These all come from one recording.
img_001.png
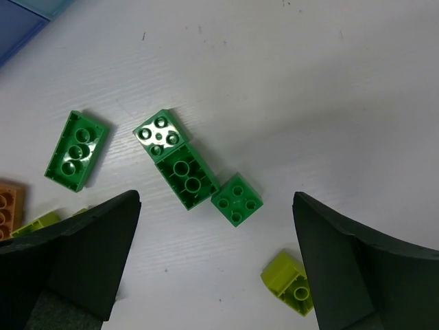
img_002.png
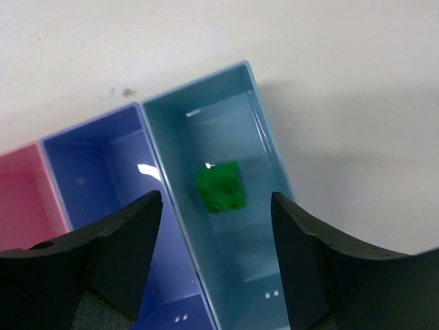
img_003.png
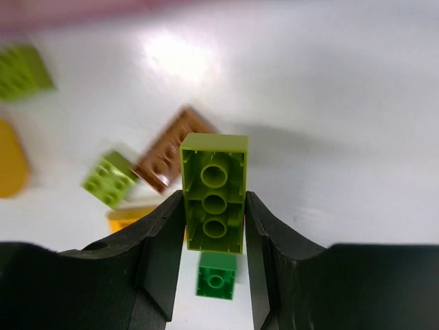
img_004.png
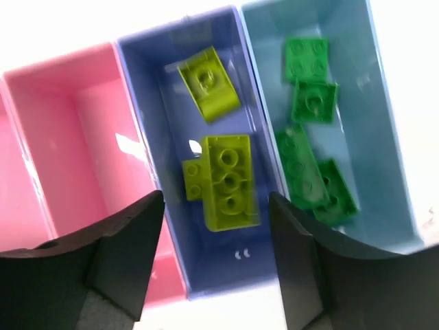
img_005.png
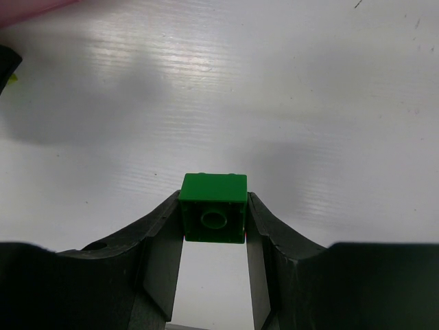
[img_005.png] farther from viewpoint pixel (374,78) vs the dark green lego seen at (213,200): Pixel (374,78)
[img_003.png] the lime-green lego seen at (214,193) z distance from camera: 5.1 inches
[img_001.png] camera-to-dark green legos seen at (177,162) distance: 8.4 inches
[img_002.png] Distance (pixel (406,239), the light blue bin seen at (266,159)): 5.4 inches
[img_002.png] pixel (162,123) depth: 7.7 inches
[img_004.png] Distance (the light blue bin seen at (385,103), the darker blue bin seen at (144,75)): 6.2 inches
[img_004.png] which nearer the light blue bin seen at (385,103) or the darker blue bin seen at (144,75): The light blue bin
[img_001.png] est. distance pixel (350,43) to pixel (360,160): 3.8 inches
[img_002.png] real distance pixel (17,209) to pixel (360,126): 11.8 inches
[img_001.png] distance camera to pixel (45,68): 8.9 inches
